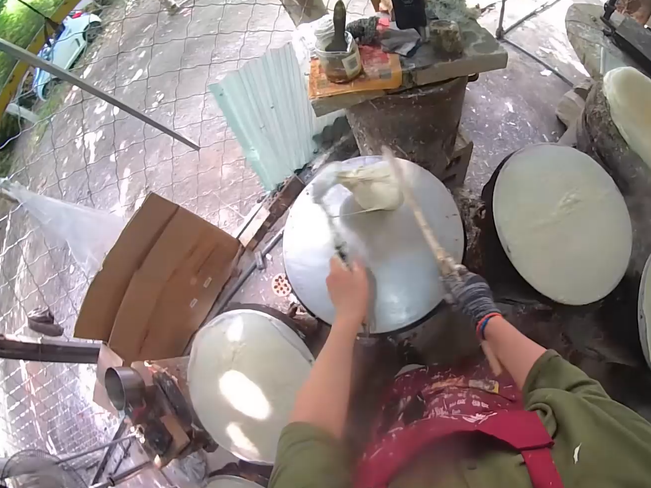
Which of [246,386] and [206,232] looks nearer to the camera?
[246,386]

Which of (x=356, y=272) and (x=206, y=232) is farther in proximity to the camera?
(x=206, y=232)

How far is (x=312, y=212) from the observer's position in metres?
0.69

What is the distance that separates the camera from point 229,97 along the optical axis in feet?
2.61

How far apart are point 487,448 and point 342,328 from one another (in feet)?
0.99

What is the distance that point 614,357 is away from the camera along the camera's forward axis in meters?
0.59

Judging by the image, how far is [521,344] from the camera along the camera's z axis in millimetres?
366

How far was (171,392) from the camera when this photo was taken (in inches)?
30.34

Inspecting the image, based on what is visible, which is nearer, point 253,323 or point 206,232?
point 253,323

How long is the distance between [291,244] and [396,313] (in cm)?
27.6

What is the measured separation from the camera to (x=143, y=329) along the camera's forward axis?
139.4cm

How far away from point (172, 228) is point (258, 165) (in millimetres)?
465

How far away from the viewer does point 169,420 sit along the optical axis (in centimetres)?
72.6

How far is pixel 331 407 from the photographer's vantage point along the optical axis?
0.40m

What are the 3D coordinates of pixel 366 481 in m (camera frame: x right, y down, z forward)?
(0.036, 0.243, 0.243)

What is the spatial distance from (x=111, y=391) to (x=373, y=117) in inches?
43.30

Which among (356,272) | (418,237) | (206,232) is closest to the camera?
(356,272)

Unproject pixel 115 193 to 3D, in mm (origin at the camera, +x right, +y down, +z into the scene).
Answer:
(-1931, -519, 2301)

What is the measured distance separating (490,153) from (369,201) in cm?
115.6

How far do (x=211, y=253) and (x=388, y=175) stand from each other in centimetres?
113.2

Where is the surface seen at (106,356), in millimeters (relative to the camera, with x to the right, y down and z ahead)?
(-1078, 485, 1123)

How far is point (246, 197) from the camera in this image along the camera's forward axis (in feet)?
5.94

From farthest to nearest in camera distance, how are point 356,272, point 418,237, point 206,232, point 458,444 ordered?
point 206,232, point 418,237, point 356,272, point 458,444
